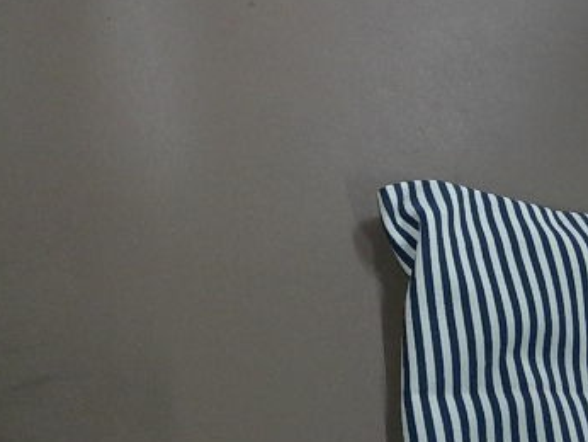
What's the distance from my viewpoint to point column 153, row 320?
Approx. 286 millimetres.
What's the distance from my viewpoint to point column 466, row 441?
Approx. 282 millimetres.
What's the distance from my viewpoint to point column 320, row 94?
Approx. 340 millimetres.
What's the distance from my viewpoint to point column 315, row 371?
Approx. 288 millimetres.
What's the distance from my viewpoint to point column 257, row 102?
Approx. 332 millimetres.
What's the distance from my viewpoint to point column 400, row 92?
Approx. 348 millimetres.
